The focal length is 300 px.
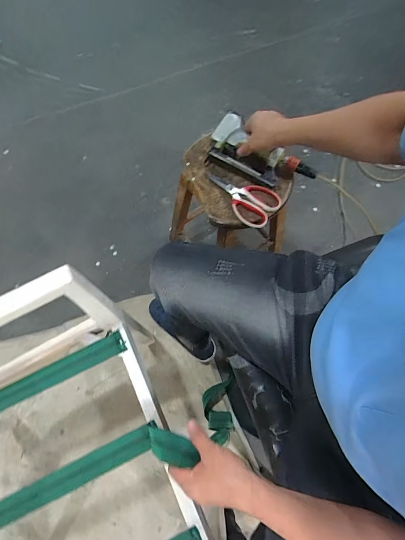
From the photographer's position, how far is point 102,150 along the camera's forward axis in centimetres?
147.8

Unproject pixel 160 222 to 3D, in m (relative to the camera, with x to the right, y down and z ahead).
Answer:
(-0.161, -0.182, 1.158)

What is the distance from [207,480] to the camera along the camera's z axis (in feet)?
1.380

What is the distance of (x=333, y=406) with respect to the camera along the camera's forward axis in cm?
37.2

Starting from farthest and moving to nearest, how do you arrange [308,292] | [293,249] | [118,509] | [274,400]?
[293,249]
[118,509]
[274,400]
[308,292]

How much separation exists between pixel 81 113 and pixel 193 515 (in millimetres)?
1509

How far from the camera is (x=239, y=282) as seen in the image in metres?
0.519

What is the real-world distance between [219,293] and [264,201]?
280 millimetres

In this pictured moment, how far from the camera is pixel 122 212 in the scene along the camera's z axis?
124.3 centimetres

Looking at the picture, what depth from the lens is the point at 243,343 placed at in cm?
52.9

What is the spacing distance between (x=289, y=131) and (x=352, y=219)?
673mm

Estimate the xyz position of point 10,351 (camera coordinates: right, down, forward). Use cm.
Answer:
(-66.9, 28.6, 101.8)

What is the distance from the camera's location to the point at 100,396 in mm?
962

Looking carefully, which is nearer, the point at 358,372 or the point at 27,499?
the point at 358,372

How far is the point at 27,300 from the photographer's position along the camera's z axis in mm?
456

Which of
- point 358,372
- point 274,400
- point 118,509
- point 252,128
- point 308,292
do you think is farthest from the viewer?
point 118,509

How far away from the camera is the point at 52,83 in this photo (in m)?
1.381

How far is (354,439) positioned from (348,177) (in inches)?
43.01

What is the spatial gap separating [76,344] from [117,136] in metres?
1.145

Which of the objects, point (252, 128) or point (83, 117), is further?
point (83, 117)

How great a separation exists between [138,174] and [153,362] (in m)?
0.744

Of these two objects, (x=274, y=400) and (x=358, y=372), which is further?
(x=274, y=400)

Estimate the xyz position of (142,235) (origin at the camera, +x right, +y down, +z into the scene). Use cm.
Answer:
(-23.6, -13.4, 116.9)
